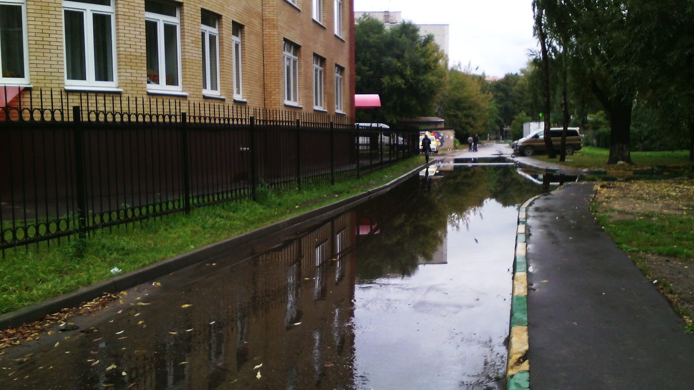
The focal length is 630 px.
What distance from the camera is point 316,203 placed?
48.7 ft

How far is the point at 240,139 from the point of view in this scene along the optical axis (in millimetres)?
15367

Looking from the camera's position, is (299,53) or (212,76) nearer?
(212,76)

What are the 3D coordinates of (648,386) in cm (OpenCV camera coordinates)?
(202, 128, 425)

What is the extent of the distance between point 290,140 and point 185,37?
3554 mm

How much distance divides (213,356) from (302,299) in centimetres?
187

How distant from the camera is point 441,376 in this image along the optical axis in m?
4.75

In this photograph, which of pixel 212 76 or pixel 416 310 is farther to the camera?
pixel 212 76

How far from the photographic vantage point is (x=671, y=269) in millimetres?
7512

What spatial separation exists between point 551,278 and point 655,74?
574 inches

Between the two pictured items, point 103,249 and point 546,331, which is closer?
point 546,331

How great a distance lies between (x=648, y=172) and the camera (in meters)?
25.3

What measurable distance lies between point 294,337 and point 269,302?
1.29 meters

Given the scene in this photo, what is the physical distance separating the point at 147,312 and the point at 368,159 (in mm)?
18194

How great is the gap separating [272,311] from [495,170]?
26.2 m

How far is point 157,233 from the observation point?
10031 mm

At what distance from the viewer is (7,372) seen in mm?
4992

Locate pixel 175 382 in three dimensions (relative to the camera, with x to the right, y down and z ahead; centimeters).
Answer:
(-127, 138, 469)

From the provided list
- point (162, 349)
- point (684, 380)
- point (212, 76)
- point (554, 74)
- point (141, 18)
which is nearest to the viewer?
point (684, 380)

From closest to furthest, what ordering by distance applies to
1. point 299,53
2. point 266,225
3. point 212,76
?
point 266,225 < point 212,76 < point 299,53

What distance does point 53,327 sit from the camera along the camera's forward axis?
6.10m

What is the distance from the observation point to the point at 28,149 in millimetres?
12172

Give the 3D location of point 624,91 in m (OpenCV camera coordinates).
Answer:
(9.18, -3.44, 20.97)
